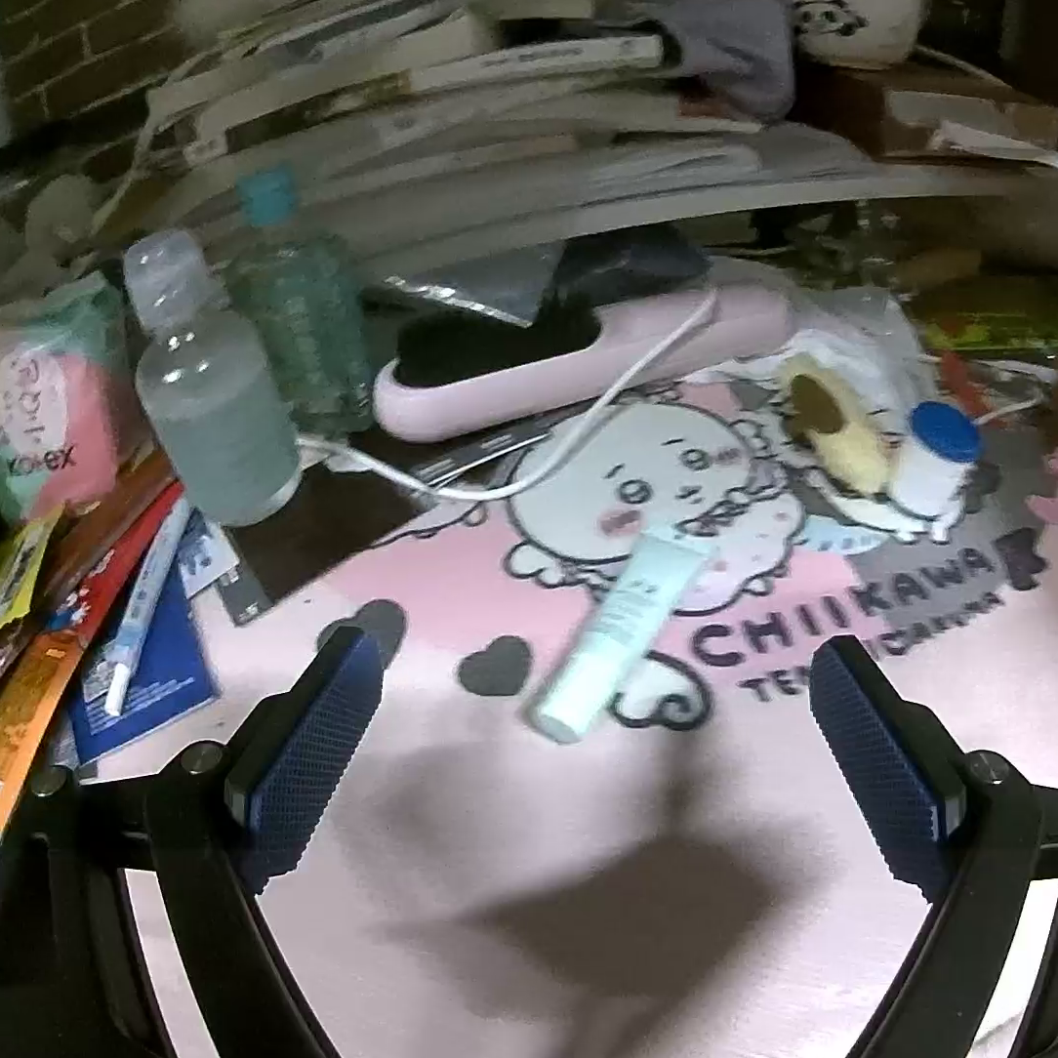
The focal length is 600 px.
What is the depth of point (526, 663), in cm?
16.6
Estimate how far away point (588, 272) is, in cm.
27.6
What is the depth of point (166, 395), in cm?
15.8
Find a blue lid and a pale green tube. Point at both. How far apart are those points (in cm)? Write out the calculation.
Blue lid: pixel (944, 429), depth ≈ 19.0 cm
Pale green tube: pixel (614, 640), depth ≈ 15.7 cm
Offset in the image plane ≈ 13.6 cm
Depth offset = 19.0 - 15.7 = 3.3 cm
Straight-line distance = sqrt(offset in the image plane^2 + depth offset^2) = sqrt(13.6^2 + 3.3^2) = 14.0 cm
